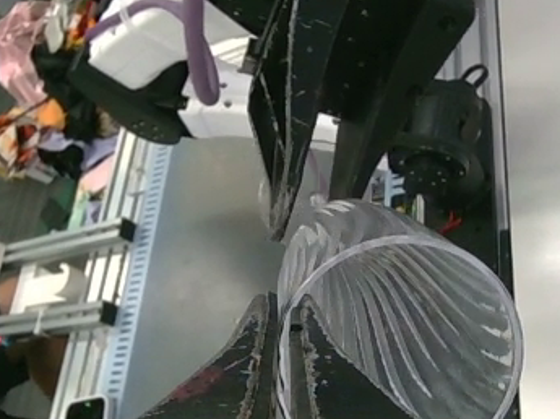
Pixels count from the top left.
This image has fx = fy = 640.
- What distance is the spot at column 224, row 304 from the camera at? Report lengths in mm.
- 739 millimetres
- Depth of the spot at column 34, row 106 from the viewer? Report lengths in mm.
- 2497 millimetres
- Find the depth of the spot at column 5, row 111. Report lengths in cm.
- 302.3 centimetres
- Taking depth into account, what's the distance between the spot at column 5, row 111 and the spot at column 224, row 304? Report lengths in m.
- 2.651 metres
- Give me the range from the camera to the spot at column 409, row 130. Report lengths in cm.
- 52.6 centimetres
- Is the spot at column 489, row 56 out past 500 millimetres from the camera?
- yes
